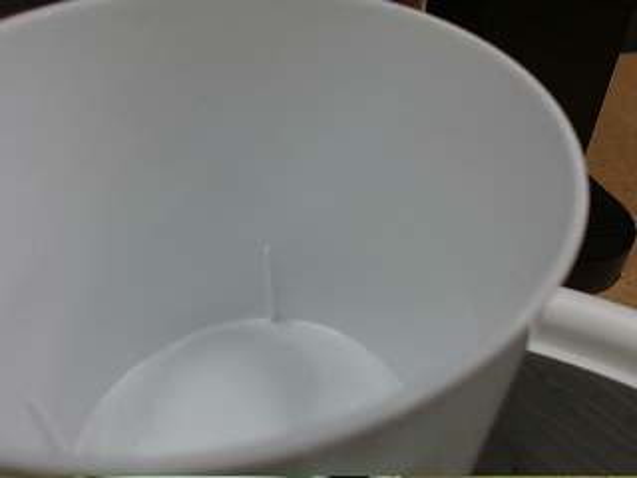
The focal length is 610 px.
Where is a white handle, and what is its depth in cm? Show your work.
Pixel: (598, 319)
Opposite edges: (579, 367), (603, 299)
Span in pixels = √((603 - 579)² + (367 - 299)²) = 72 px
True span ≈ 1.8 cm
Depth = focal length × true span / span in pixels = 610 × 1.8 / 72 = 15.2 cm
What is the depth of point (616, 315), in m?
0.147
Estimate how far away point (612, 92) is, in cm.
69.3
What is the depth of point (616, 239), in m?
0.429
